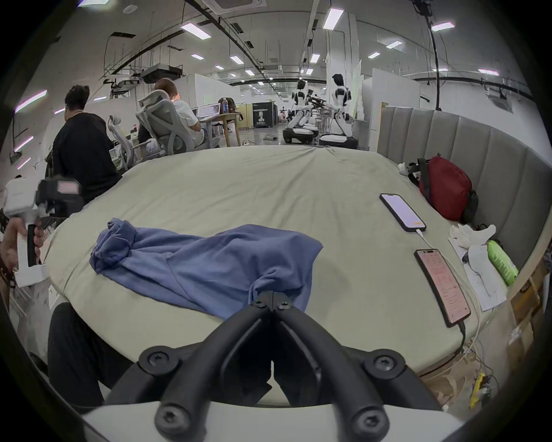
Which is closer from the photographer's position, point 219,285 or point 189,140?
point 219,285

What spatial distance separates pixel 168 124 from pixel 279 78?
659.0cm

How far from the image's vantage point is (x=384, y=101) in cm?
194.3

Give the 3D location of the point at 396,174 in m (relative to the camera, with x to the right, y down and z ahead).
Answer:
(0.552, -0.214, 0.597)

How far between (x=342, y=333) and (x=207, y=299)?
0.166 meters

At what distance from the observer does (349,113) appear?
2471 mm

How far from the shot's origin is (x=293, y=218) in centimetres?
33.9

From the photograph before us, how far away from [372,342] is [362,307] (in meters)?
0.051

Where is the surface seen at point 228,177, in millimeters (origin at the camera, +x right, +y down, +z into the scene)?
(-168, -155, 545)

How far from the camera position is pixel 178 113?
2.992 feet

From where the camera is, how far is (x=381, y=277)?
0.212 metres

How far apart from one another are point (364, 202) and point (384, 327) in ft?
1.060

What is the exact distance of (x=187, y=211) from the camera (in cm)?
36.9

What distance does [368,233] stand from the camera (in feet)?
0.971

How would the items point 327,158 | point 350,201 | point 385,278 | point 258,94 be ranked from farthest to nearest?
point 258,94, point 327,158, point 350,201, point 385,278

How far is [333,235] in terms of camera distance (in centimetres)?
29.4

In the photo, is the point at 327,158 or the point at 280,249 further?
the point at 327,158

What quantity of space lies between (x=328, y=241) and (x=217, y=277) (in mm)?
195

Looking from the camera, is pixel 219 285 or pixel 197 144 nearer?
pixel 219 285

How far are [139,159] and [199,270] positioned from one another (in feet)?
6.819

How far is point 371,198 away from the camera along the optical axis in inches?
16.32

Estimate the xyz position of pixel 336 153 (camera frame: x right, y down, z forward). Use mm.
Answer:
(344, -387, 842)

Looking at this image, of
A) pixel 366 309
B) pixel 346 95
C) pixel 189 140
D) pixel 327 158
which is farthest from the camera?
pixel 346 95
